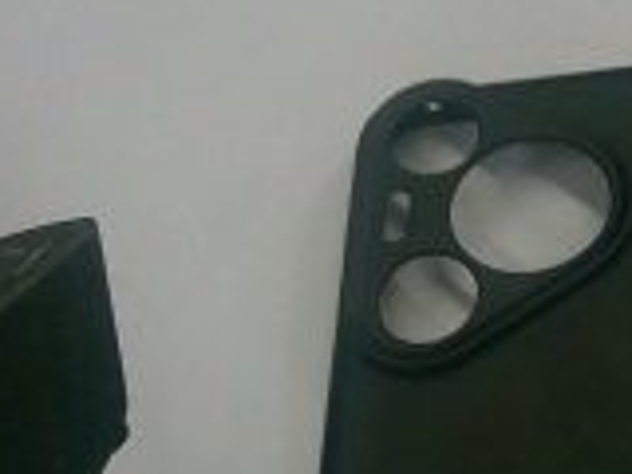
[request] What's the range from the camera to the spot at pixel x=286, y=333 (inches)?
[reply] About 6.6 inches
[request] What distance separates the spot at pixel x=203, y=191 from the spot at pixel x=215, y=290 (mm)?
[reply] About 27 millimeters
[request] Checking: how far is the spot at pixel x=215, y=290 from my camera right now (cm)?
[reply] About 18.0 centimeters
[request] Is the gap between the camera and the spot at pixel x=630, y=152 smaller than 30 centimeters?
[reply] Yes
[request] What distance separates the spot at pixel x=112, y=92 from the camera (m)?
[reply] About 0.226 meters
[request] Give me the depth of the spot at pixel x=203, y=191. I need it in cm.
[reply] About 19.6 centimeters
